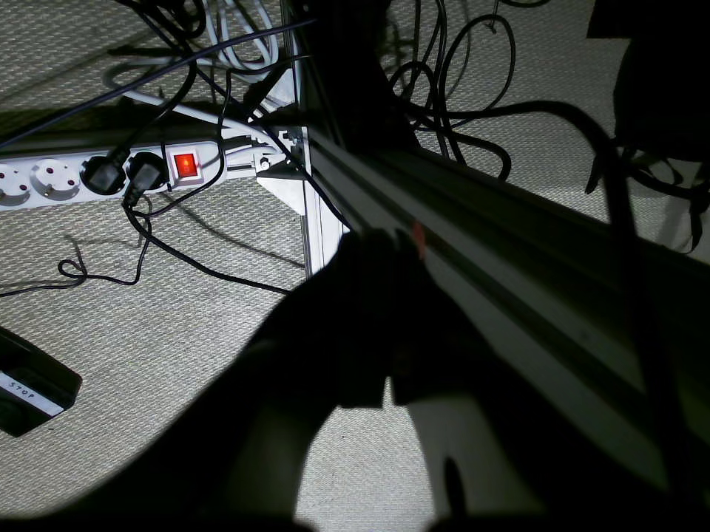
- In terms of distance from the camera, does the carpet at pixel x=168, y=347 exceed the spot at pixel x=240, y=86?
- Yes.
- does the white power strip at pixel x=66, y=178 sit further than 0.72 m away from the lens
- No.
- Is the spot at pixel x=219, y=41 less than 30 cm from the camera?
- No.
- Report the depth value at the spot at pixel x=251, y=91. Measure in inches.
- 19.3 in.
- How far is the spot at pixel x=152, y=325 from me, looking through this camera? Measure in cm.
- 63.3 cm.
